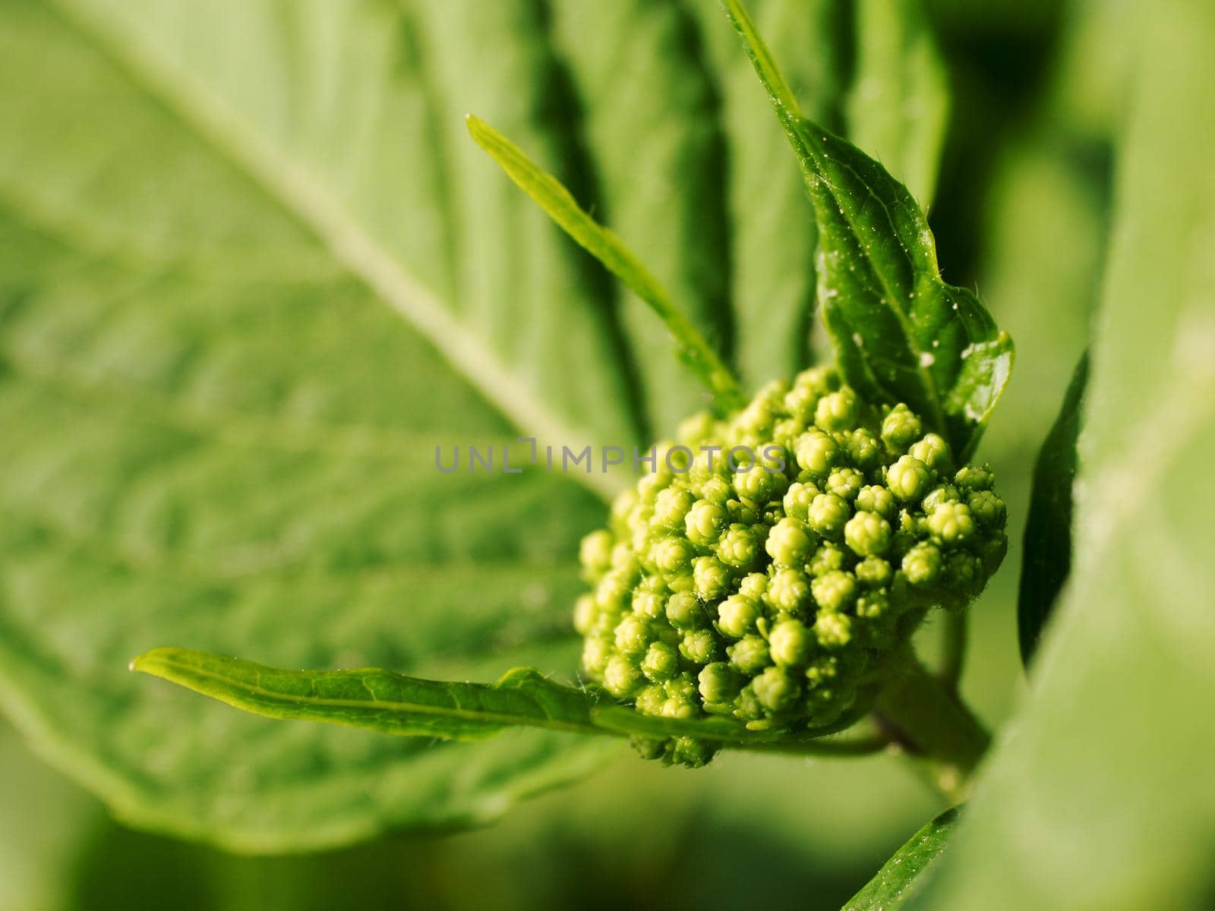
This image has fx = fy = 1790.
| the green leaf at (380, 695) camera range | 4 inches. |
| the pale green leaf at (611, 260) camera range | 4 inches. |
| the blurred green leaf at (1051, 518) camera range | 4 inches. |
| the bud cluster dome camera range | 4 inches. |
| pixel (746, 522) camera range | 4 inches. |
